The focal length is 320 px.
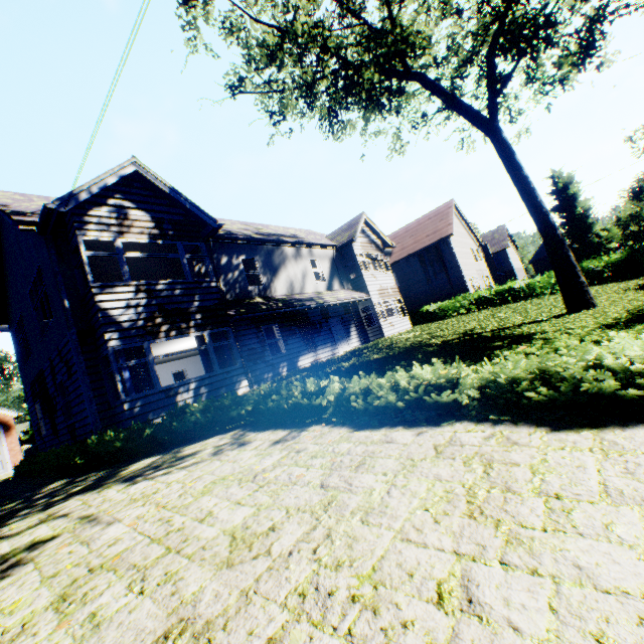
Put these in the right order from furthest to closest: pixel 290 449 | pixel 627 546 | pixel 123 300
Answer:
1. pixel 123 300
2. pixel 290 449
3. pixel 627 546

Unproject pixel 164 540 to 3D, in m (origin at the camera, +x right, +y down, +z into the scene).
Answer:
(-1.52, 2.11, 3.11)

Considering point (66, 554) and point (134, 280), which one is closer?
point (66, 554)

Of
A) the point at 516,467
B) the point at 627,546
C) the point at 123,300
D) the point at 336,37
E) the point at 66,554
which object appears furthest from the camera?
the point at 336,37

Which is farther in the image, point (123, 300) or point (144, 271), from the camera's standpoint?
point (144, 271)

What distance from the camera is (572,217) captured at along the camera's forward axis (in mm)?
40062

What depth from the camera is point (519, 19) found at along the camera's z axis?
10.9m

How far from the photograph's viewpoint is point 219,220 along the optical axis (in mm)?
20797

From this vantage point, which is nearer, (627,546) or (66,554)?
(627,546)

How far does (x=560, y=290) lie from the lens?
11.3m

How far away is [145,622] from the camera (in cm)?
213

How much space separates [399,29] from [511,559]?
15.5 meters

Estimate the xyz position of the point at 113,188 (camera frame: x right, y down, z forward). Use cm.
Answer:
(-699, -446, 1077)

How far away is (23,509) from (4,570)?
348 centimetres

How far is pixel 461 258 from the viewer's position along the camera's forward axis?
100 feet

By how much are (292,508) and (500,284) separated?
57.2m

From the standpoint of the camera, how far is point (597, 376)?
326 cm

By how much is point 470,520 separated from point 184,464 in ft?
15.4

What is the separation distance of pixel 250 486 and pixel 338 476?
1.13m

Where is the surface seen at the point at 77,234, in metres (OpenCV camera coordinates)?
(-7.25, -2.59, 9.57)

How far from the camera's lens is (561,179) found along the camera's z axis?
41.3 m

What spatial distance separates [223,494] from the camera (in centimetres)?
381

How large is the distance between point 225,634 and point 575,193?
172 ft
